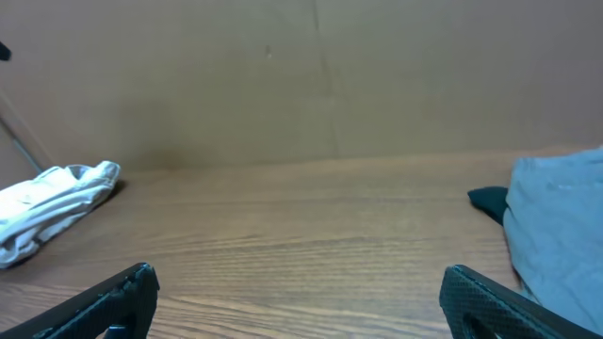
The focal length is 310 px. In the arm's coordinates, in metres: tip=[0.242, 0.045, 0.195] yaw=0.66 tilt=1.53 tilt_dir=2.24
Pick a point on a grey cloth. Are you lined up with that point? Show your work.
Grey cloth: at (553, 215)
Going straight down, the gripper lands: below the image
Gap right in the image ≈ 0.254 m
Gap up in the image ≈ 0.209 m
Image right, in the arm's axes = (cos(yaw), sin(yaw)) = (cos(0.66), sin(0.66)) = (0.790, 0.613)
Image up, in the arm's axes = (-sin(yaw), cos(yaw)) = (-0.613, 0.790)
Move = gap right · image right + gap up · image up = 0.254 · (0.790, 0.613) + 0.209 · (-0.613, 0.790) = (0.073, 0.321) m
Target = tip + move = (0.242, 0.045) + (0.073, 0.321) = (0.315, 0.366) m
Length of the move = √(0.073² + 0.321²) = 0.329 m
Lined up (within 0.02 m)? 0.329 ≥ 0.02, so no
